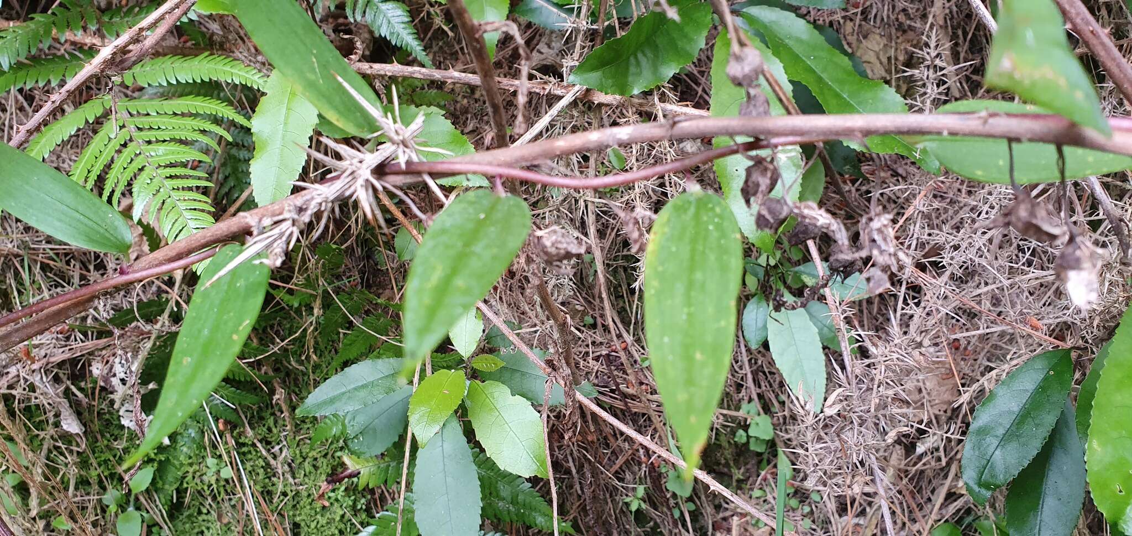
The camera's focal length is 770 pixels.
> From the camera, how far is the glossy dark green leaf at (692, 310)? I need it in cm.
24.1
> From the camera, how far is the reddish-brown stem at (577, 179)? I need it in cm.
25.7
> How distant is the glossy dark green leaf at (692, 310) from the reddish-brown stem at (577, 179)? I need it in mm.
58
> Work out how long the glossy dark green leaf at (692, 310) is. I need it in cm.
8.6
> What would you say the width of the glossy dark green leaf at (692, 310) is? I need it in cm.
2.9
